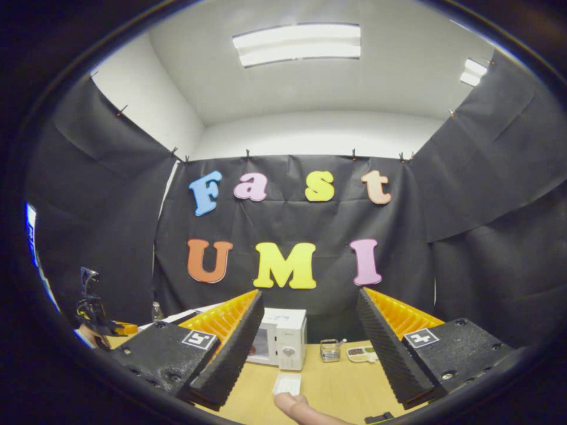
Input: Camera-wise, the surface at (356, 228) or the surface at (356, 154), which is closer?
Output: surface at (356, 228)
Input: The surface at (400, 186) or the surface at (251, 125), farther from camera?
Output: surface at (251, 125)
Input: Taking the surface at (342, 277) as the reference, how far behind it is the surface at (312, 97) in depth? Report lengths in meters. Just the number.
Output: 1.03
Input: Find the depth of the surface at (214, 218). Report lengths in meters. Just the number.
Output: 1.23
